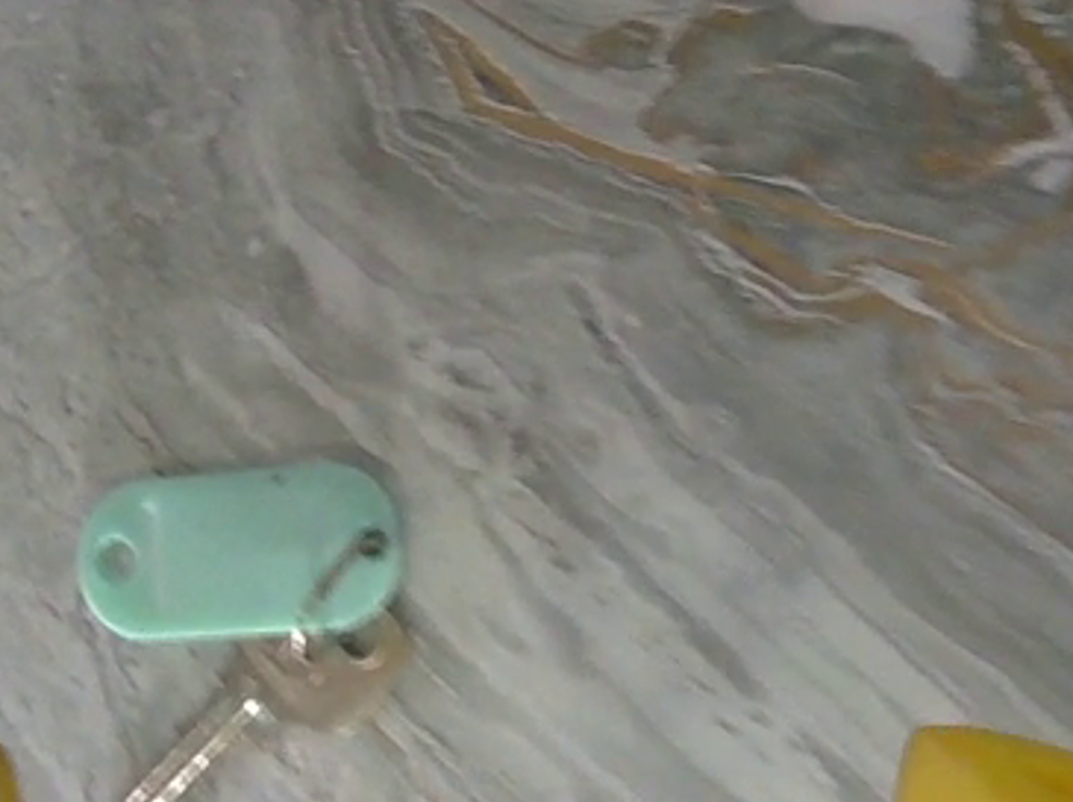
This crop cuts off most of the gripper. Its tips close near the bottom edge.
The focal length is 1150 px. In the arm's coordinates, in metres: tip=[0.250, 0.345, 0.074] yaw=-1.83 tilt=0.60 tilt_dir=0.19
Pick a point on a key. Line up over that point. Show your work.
Key: at (274, 691)
Spot straight below the gripper: (580, 673)
Gap right in the picture ~ -0.042 m
Gap up in the picture ~ -0.004 m
Picture right, in the arm's axes = (cos(yaw), sin(yaw)) = (cos(-1.83), sin(-1.83)) = (-0.256, -0.967)
Picture up, in the arm's axes = (-sin(yaw), cos(yaw)) = (0.967, -0.256)
Move = gap right * picture right + gap up * picture up = -0.042 * (-0.256, -0.967) + (-0.004) * (0.967, -0.256) = (0.007, 0.042) m
New position = tip + move = (0.250, 0.345) + (0.007, 0.042) = (0.257, 0.387) m
Length of the move = sqrt(0.007**2 + 0.042**2) = 0.043 m
Already lined up (within 0.02 m)? 0.043 >= 0.02, so no
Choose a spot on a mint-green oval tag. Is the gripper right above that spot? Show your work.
Mint-green oval tag: at (239, 547)
Spot straight below the gripper: (580, 673)
Gap right in the picture ~ -0.046 m
Gap up in the picture ~ 0.016 m
Picture right, in the arm's axes = (cos(yaw), sin(yaw)) = (cos(-1.83), sin(-1.83)) = (-0.256, -0.967)
Picture up, in the arm's axes = (-sin(yaw), cos(yaw)) = (0.967, -0.256)
Move = gap right * picture right + gap up * picture up = -0.046 * (-0.256, -0.967) + 0.016 * (0.967, -0.256) = (0.027, 0.040) m
New position = tip + move = (0.250, 0.345) + (0.027, 0.040) = (0.277, 0.385) m
Length of the move = sqrt(0.027**2 + 0.040**2) = 0.048 m
Lined up (within 0.02 m)? 0.048 >= 0.02, so no
